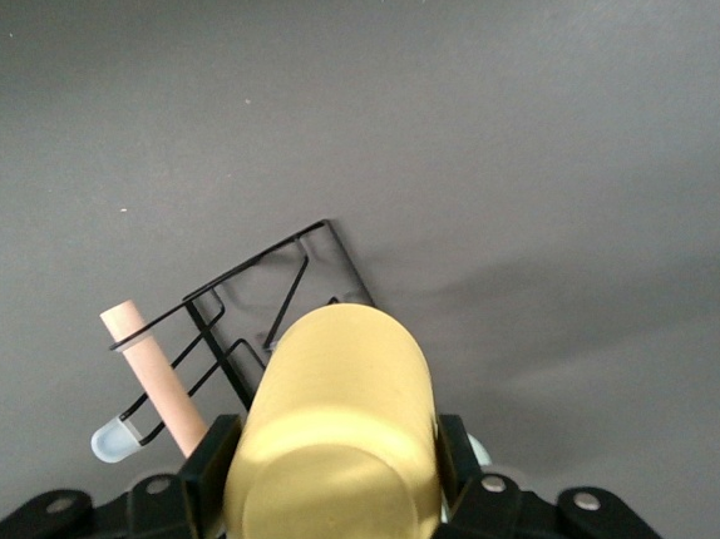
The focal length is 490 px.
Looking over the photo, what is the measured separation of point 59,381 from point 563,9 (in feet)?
1.59

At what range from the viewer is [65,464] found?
1.395 ft

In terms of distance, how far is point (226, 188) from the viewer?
0.37 m

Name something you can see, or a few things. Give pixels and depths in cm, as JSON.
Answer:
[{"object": "holder", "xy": [270, 301], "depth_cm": 38.0}, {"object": "yellow cup", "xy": [340, 426], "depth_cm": 12.3}]

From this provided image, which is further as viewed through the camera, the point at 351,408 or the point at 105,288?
the point at 105,288

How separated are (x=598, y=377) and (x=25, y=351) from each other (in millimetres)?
468

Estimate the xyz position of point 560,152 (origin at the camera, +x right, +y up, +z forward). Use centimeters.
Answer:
(14.1, 8.3, 34.0)

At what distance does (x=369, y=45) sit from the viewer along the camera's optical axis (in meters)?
0.34

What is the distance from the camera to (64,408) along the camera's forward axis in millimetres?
415

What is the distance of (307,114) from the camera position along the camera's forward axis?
0.35 metres

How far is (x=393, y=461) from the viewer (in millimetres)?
122

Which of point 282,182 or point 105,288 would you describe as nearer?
point 282,182

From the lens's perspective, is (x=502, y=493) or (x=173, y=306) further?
(x=173, y=306)

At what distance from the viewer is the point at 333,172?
35.7 cm

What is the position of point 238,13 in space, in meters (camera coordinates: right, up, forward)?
(-0.085, 0.181, 0.341)

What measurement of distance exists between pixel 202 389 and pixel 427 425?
0.993ft

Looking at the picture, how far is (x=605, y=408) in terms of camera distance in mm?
374

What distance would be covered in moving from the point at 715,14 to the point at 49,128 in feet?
1.56
